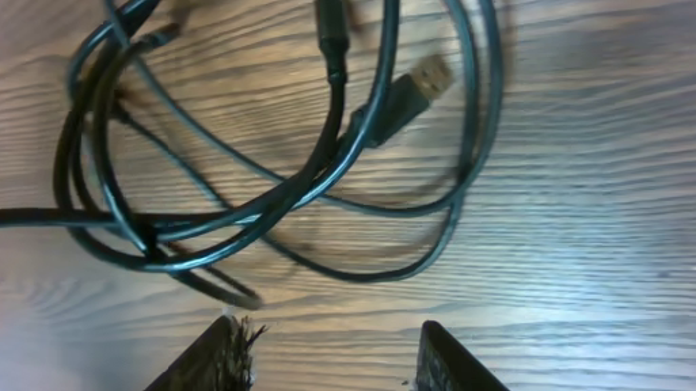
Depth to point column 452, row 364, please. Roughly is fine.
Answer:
74 millimetres.
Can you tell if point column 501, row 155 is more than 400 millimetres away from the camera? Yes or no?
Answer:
No.
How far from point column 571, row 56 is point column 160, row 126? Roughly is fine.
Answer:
195 millimetres.
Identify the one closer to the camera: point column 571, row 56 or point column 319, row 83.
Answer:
Point column 571, row 56.
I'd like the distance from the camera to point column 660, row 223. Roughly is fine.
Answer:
152 millimetres.
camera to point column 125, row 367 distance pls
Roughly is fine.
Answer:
386 millimetres.
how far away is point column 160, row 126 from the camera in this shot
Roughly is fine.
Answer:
232 millimetres.
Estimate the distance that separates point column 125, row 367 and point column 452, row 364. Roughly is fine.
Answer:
397 millimetres.
